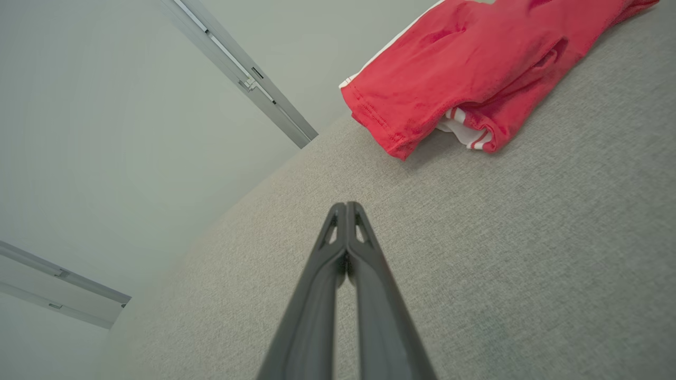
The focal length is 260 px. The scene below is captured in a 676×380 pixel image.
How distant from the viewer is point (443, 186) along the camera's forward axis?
0.711ft

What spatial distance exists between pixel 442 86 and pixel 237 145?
0.601m

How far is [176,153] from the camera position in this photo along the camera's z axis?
67.7 cm

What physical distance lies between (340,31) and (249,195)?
0.414 metres

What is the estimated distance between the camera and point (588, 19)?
0.209m

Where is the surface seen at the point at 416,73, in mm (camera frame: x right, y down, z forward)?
(72, -105, 230)

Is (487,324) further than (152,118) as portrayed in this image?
No

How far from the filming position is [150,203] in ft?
2.443

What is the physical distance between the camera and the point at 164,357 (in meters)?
0.317

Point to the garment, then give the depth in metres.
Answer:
[475,68], 0.195 metres

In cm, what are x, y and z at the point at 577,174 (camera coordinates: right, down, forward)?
(15.6, -1.0, 16.2)

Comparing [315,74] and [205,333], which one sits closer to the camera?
[205,333]

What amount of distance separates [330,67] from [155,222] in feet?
2.255

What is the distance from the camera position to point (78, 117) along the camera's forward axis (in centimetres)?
59.3

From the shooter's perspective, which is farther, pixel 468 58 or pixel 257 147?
pixel 257 147

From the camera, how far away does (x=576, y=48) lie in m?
0.206

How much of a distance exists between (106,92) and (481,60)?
0.756m

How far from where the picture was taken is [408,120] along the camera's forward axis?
22.0 centimetres
